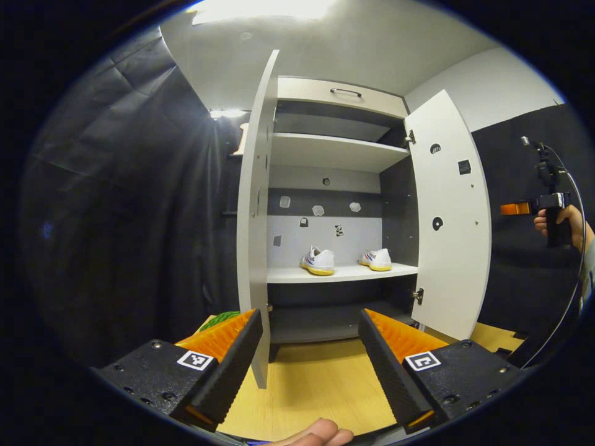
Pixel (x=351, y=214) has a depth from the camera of eighty centimetres.
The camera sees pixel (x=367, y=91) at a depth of fifty-three centimetres.
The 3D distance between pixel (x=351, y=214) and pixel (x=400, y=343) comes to seventy-five centimetres.
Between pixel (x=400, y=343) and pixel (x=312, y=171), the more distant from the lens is pixel (x=312, y=171).
